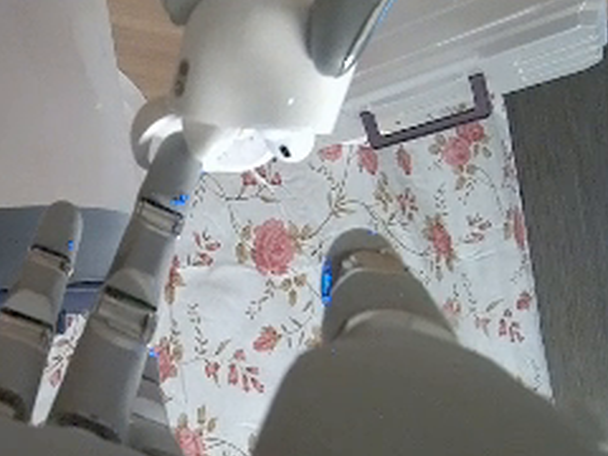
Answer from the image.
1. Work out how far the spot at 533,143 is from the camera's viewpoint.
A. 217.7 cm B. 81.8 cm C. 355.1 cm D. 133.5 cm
A
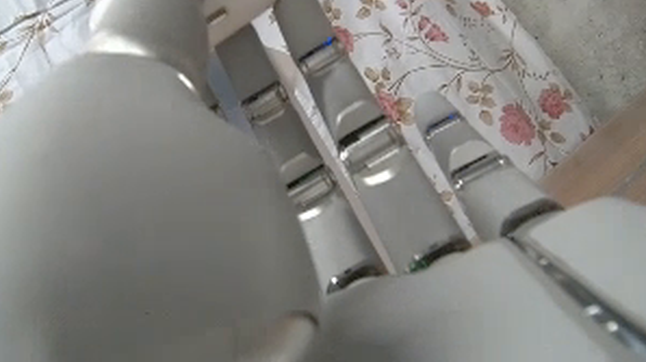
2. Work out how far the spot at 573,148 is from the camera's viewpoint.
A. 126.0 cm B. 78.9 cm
B
